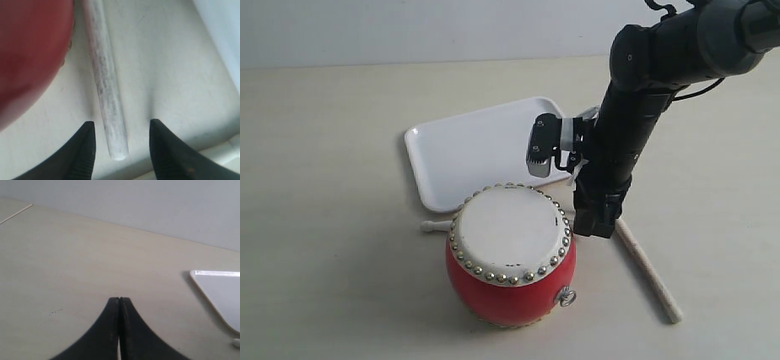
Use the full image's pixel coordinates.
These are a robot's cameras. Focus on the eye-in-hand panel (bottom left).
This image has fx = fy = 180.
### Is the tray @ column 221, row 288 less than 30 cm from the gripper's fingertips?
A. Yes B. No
B

